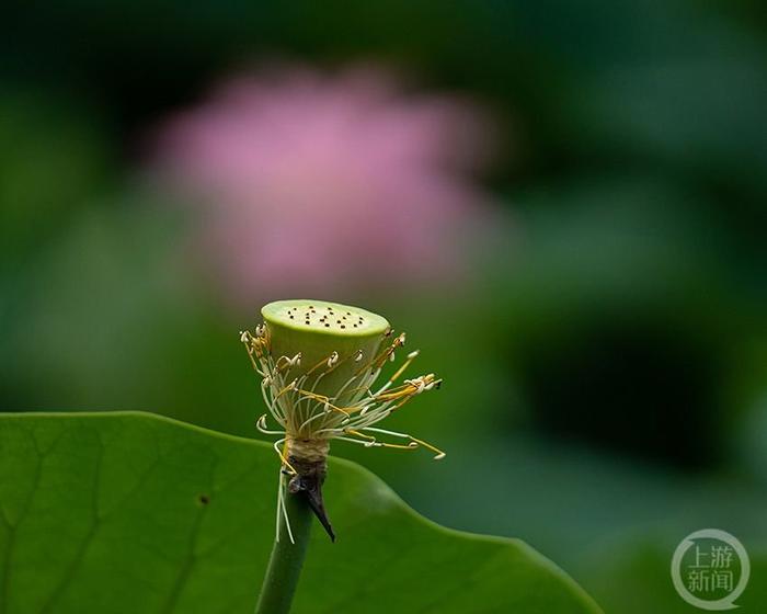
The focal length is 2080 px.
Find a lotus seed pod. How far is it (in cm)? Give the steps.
Position in the image: (324, 341)
Edges: (264, 321), (375, 356)
Apparent span = sqrt((375 - 264)^2 + (356 - 321)^2) = 116 px
True span ≈ 4.1 cm
Distance = focal length * true span / apparent span = 2080 * 4.1 / 116 = 73.5 cm
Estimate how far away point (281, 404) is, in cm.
76.2
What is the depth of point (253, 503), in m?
0.87
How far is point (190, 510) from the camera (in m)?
0.86
